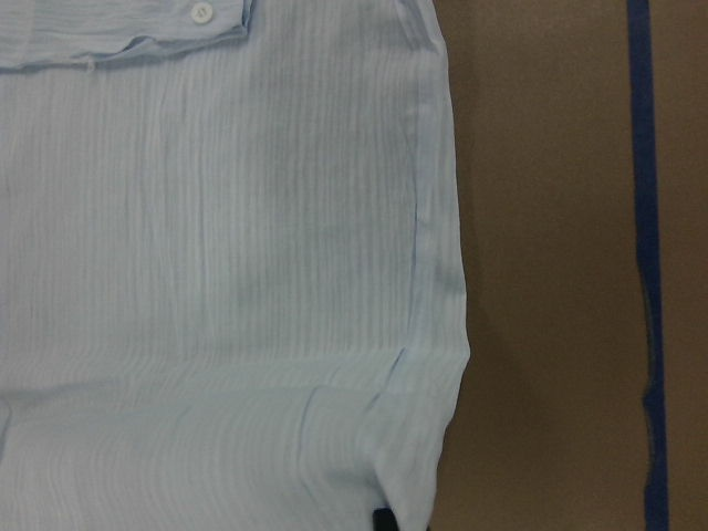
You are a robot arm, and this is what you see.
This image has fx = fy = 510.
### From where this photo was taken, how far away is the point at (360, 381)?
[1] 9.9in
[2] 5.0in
[1]

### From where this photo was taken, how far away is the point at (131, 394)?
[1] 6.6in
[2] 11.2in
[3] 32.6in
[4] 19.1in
[2]

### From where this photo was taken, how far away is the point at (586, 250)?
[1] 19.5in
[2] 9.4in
[2]

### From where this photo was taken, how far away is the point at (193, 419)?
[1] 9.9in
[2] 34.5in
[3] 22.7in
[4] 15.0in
[1]

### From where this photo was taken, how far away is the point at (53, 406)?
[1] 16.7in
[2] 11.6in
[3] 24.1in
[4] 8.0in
[2]

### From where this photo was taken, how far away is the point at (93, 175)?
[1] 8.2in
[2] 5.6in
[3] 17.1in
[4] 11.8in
[4]

